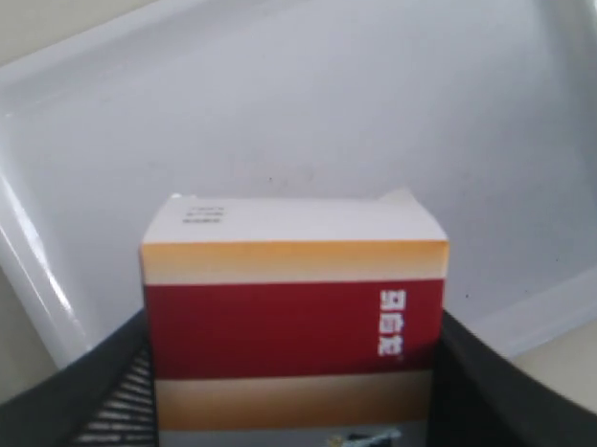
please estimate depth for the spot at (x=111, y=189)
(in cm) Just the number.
19.2
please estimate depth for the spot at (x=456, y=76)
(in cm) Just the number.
20.0
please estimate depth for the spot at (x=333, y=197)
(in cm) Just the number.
20.3
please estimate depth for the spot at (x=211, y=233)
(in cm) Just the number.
8.9
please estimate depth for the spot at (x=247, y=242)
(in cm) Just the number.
8.6
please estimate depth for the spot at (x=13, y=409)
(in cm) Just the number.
6.8
